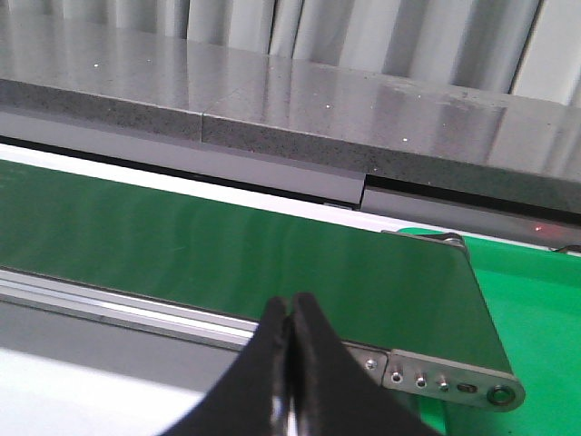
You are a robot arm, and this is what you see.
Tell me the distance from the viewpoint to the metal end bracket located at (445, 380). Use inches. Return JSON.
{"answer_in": 10.4}
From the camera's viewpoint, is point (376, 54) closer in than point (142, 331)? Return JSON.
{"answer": false}
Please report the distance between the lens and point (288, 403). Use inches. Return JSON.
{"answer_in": 3.0}
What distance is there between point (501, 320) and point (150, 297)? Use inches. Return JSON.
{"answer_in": 12.7}
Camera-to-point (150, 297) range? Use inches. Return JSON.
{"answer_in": 11.1}
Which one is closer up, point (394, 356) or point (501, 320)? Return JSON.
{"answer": "point (394, 356)"}
